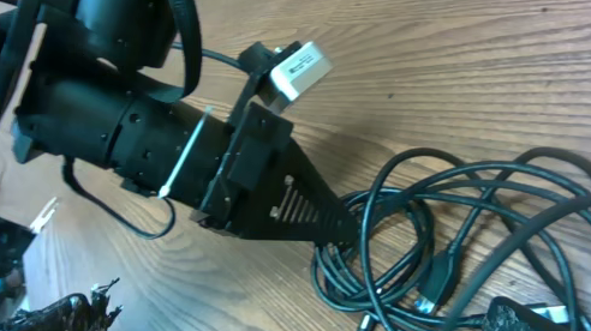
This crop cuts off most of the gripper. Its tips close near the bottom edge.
Can you confirm the connector at column 436, row 289 lies to the right of the end effector?
Answer:
Yep.
Please tell me the depth of the connector at column 436, row 289 as seen from the camera. In centimeters, please.
Answer:
22.3
